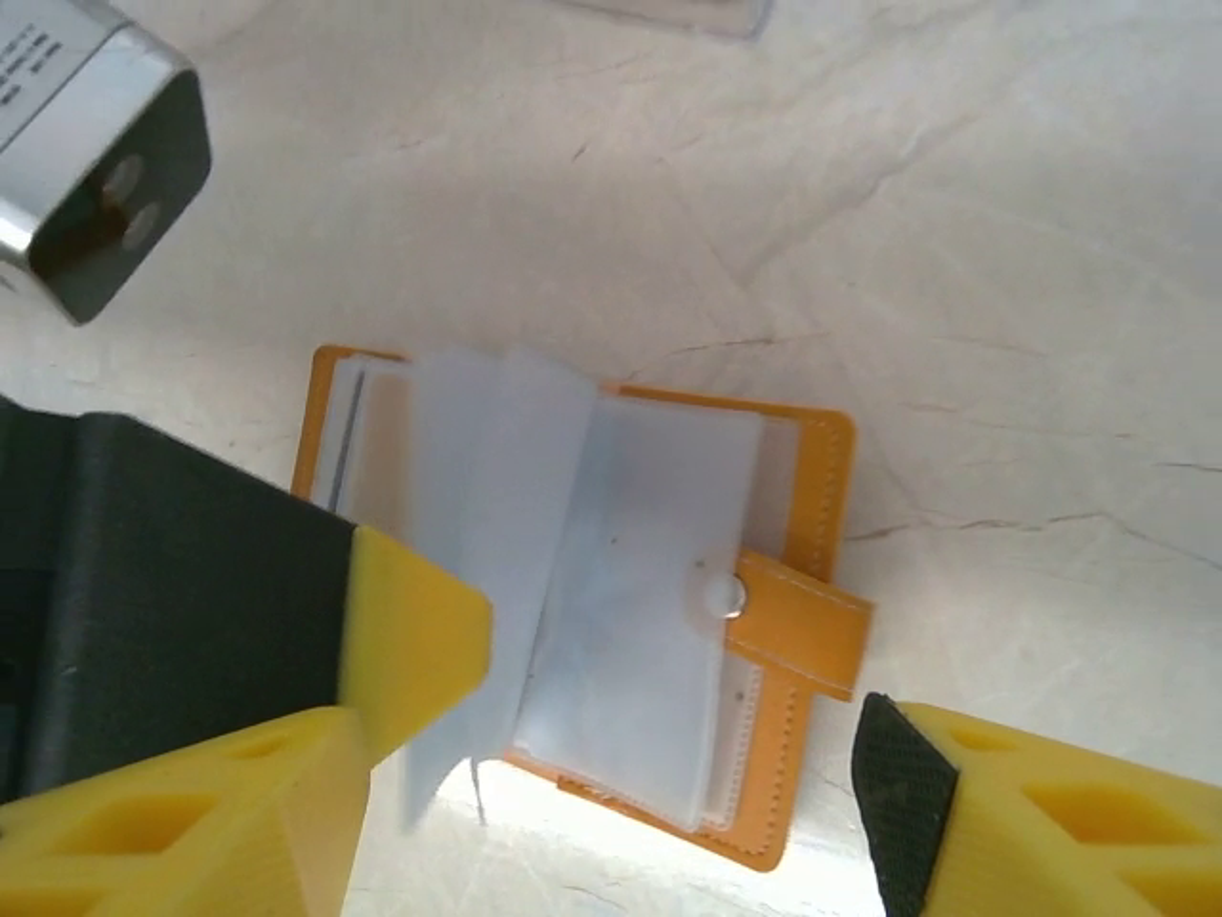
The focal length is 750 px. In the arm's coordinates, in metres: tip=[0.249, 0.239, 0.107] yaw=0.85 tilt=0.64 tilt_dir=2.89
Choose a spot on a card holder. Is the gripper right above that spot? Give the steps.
Card holder: at (795, 644)
Going straight down, the gripper lands at: (730, 648)
Error right in the image ≈ 0.016 m
Error up in the image ≈ 0.002 m
Image right, in the arm's axes = (cos(yaw), sin(yaw)) = (cos(0.85), sin(0.85)) = (0.660, 0.751)
Image up, in the arm's axes = (-sin(yaw), cos(yaw)) = (-0.751, 0.660)
Move = error right · image right + error up · image up = 0.016 · (0.660, 0.751) + 0.002 · (-0.751, 0.660) = (0.009, 0.013) m
Target = tip + move = (0.249, 0.239) + (0.009, 0.013) = (0.258, 0.252) m
Distance to move = √(0.009² + 0.013²) = 0.016 m
Lined up (within 0.02 m)? 0.016 < 0.02, so yes
